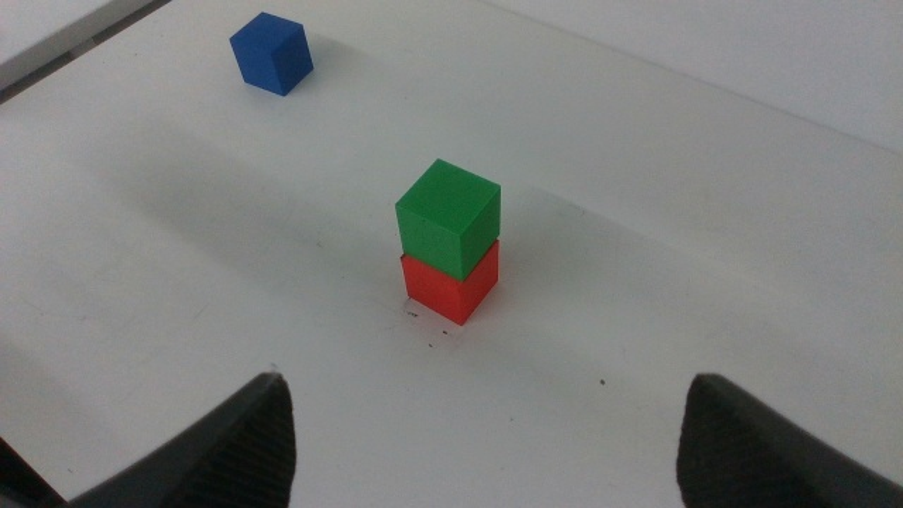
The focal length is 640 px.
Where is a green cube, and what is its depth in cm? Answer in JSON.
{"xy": [449, 205], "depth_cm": 40.2}
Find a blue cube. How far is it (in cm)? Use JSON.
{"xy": [268, 43], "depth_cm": 59.8}
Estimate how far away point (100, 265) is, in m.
0.520
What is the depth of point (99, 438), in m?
0.434
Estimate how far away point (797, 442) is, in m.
0.090
